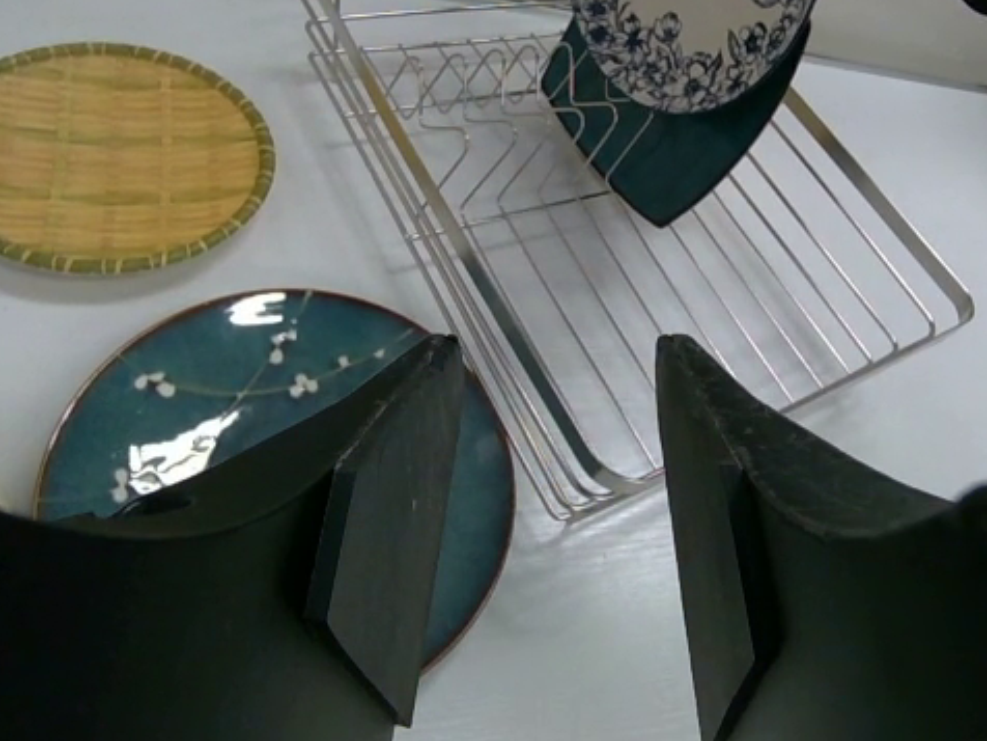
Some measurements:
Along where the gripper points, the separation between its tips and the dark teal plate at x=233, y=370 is 13.9 cm.
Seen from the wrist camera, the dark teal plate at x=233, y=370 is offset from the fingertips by 17.7 cm to the left.
